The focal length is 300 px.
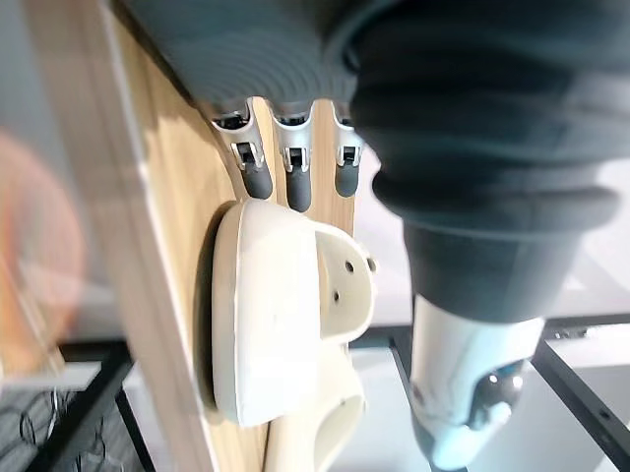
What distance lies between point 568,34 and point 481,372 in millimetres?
57

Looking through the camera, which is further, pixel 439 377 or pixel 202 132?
pixel 202 132

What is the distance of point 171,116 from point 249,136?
0.033m

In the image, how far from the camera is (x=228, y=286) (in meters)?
0.098

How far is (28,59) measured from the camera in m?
0.223

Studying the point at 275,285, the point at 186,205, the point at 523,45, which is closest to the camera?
the point at 523,45

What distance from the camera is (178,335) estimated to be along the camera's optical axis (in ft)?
0.281

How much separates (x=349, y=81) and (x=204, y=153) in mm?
58

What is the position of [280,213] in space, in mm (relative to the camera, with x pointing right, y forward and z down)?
(-18, 120, -12)

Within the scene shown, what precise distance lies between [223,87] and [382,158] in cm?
4.9

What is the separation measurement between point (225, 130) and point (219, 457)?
0.388 feet

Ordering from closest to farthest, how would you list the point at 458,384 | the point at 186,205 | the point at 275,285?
1. the point at 458,384
2. the point at 186,205
3. the point at 275,285

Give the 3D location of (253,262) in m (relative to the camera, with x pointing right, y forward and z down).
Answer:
(-0.025, 0.104, 0.006)

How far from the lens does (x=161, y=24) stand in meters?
0.056

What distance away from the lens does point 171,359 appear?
0.288 ft

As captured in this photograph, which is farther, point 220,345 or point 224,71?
point 220,345

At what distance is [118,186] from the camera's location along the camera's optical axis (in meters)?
0.065

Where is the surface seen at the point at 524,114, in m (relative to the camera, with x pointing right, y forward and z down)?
(0.028, 0.042, -0.018)

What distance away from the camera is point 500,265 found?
0.168ft

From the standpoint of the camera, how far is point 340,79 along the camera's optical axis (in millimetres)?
67

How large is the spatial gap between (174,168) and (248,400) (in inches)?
2.97

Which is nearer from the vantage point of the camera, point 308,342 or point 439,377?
point 439,377

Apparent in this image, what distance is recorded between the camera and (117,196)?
0.066m
